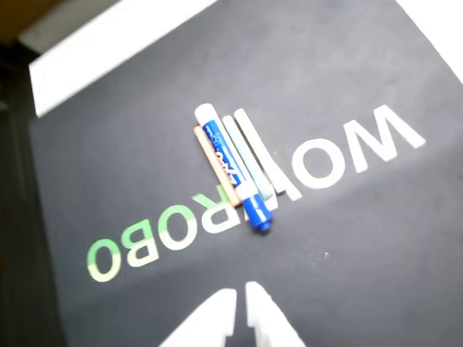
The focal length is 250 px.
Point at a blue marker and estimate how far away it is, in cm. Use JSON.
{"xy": [261, 217], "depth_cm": 19.4}
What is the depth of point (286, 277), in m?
0.20
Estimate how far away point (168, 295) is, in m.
0.22
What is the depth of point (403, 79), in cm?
19.4
